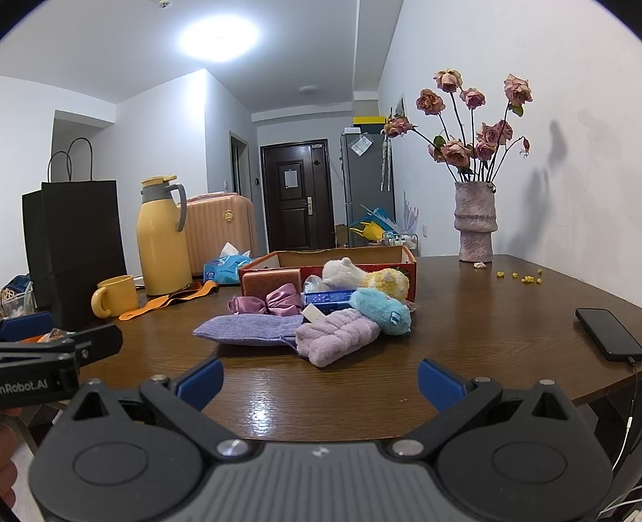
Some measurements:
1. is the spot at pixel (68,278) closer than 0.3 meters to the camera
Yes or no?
no
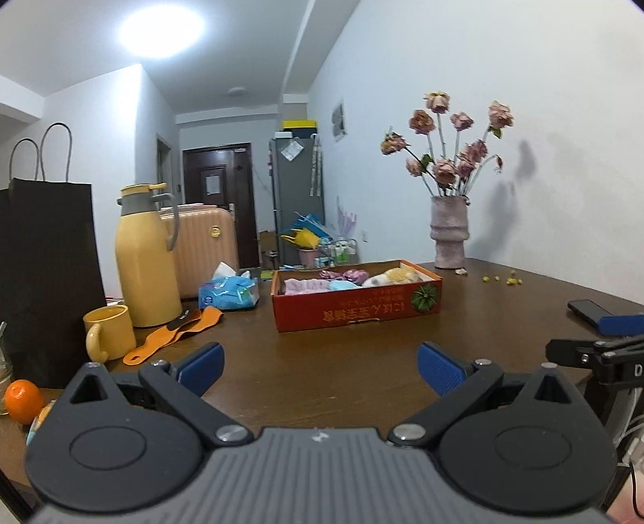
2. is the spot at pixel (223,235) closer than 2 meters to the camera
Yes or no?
yes
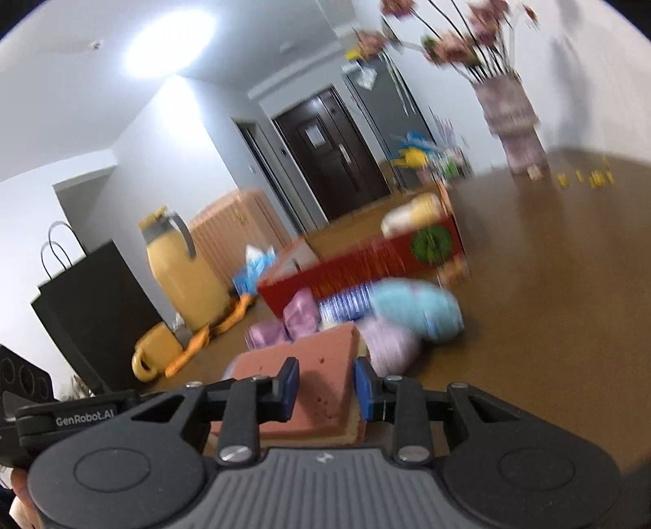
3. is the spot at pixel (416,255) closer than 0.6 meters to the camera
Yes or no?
yes
